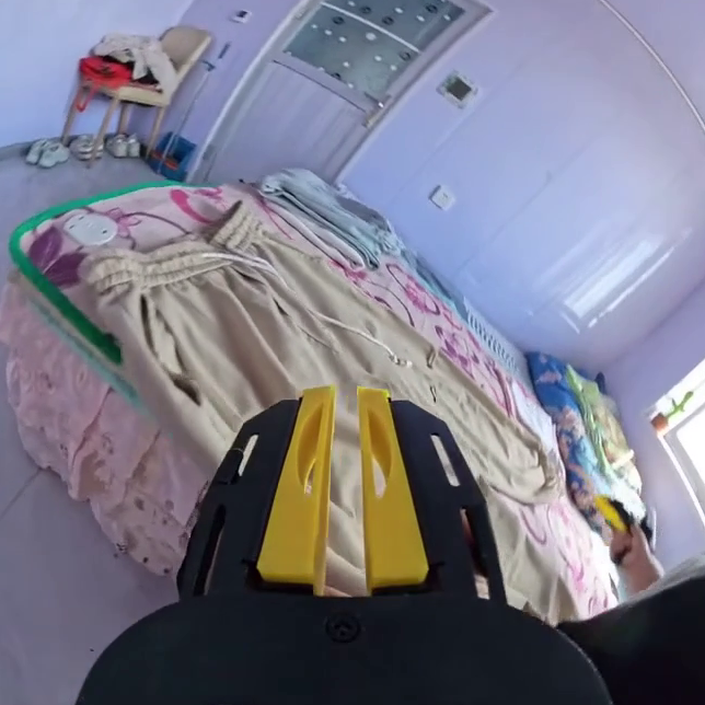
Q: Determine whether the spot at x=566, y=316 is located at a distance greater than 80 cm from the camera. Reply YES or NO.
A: YES.
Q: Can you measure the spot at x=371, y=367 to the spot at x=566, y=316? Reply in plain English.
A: Looks like 203 cm.
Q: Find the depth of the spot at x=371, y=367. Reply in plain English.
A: Estimated at 53 cm.
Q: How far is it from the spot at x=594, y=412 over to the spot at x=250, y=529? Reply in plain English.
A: I'd say 196 cm.
